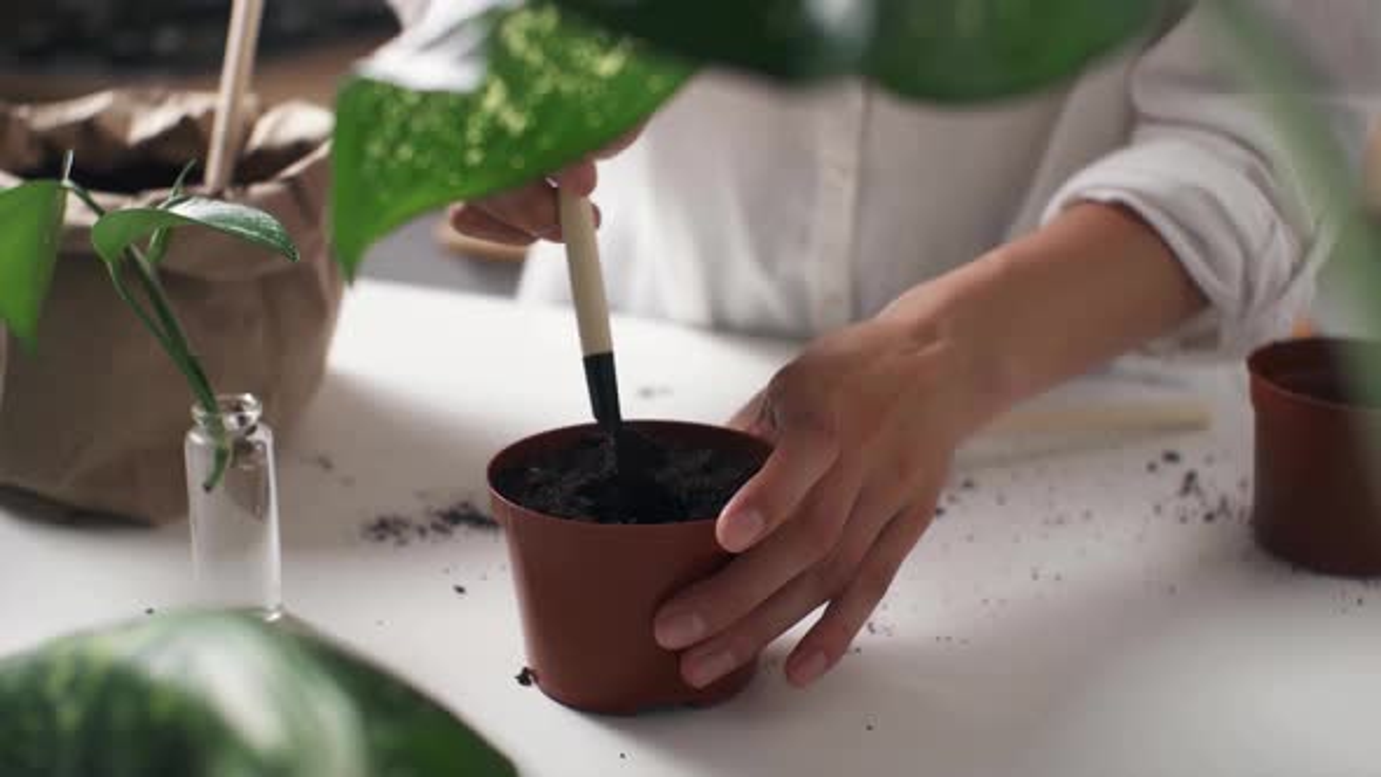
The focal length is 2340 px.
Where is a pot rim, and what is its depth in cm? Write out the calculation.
Location: (595, 525)
Edge pixels: (490, 492), (771, 450)
Apparent size = √((771 − 490)² + (492 − 450)²) = 284 px
Actual size ≈ 10.3 cm
Distance = focal length × actual size ÷ apparent size = 2340 × 10.3 ÷ 284 = 84.9 cm
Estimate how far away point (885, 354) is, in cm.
102.7
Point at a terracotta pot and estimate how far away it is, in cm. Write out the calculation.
Location: (609, 586)
Edge pixels: (593, 427), (614, 712)
Apparent size = √((614 − 593)² + (712 − 427)²) = 286 px
Actual size ≈ 10.4 cm
Distance = focal length × actual size ÷ apparent size = 2340 × 10.4 ÷ 286 = 85.1 cm
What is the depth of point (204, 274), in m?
0.990
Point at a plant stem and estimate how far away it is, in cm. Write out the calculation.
Location: (167, 338)
Edge pixels: (64, 176), (228, 464)
Apparent size = √((228 − 64)² + (464 − 176)²) = 331 px
Actual size ≈ 12.6 cm
Distance = focal length × actual size ÷ apparent size = 2340 × 12.6 ÷ 331 = 89.1 cm
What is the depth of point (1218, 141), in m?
1.188
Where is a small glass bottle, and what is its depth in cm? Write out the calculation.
Location: (235, 511)
Edge pixels: (228, 396), (242, 609)
Apparent size = √((242 − 228)² + (609 − 396)²) = 213 px
Actual size ≈ 8.5 cm
Distance = focal length × actual size ÷ apparent size = 2340 × 8.5 ÷ 213 = 93.4 cm
